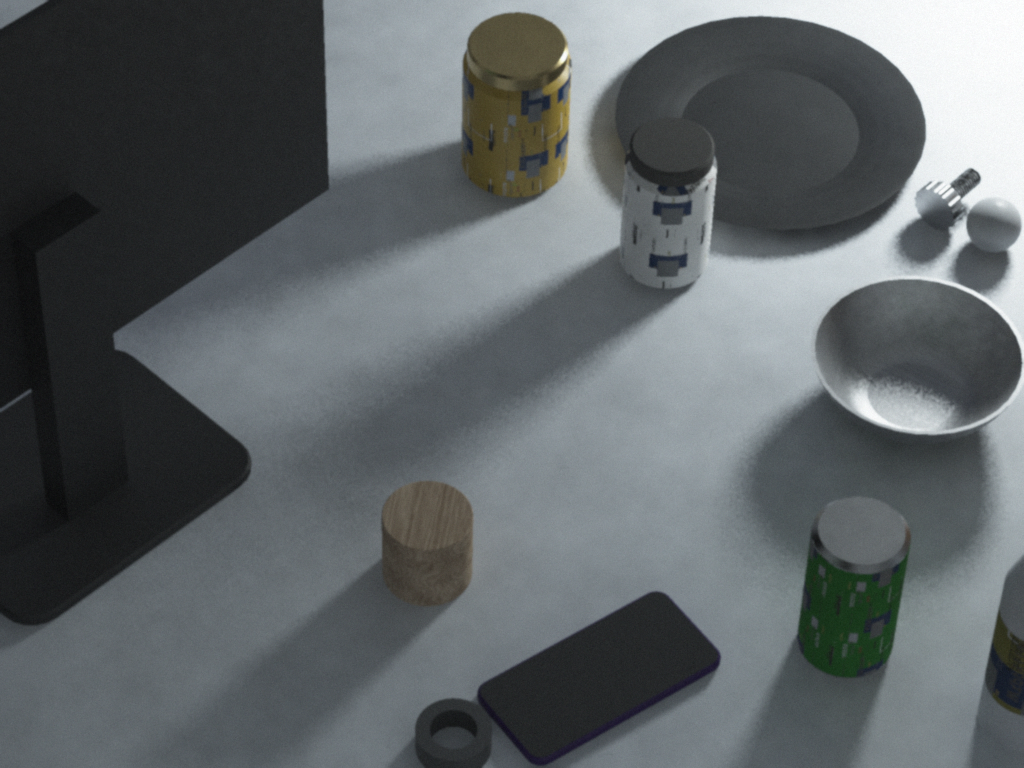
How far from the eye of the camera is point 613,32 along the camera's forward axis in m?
2.687

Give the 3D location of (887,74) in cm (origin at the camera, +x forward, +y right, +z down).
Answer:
(263.9, 30.1, -24.8)

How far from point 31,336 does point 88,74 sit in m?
0.196

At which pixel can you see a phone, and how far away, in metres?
[598,677], 2.234 metres

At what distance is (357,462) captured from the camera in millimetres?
2370

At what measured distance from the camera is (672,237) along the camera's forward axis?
244.5 centimetres

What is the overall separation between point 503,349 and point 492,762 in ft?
1.233

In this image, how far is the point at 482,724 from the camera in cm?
219.3

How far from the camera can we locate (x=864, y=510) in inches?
86.21

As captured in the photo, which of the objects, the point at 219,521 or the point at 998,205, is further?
the point at 998,205

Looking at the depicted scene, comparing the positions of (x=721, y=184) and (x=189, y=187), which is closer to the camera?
(x=189, y=187)

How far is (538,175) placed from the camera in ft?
8.321

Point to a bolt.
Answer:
(945, 199)

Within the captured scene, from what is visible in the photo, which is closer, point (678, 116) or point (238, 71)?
point (238, 71)

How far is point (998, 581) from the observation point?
2.308 metres

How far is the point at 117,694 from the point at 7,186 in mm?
364

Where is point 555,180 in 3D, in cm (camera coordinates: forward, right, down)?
(255.5, 3.4, -15.8)

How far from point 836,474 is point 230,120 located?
50.9 cm

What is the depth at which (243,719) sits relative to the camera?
221.5 centimetres
